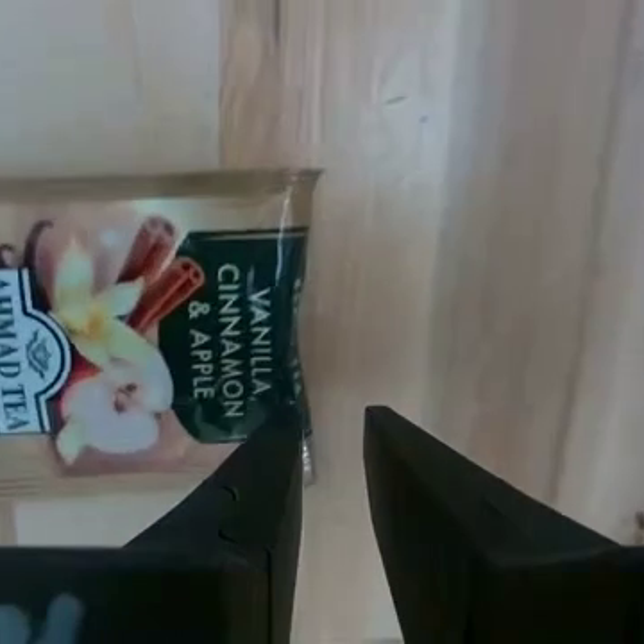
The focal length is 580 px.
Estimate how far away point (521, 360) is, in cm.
12.6
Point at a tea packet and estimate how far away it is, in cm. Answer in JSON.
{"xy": [110, 287], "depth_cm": 10.9}
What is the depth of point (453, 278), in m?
0.119
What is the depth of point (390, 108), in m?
0.109
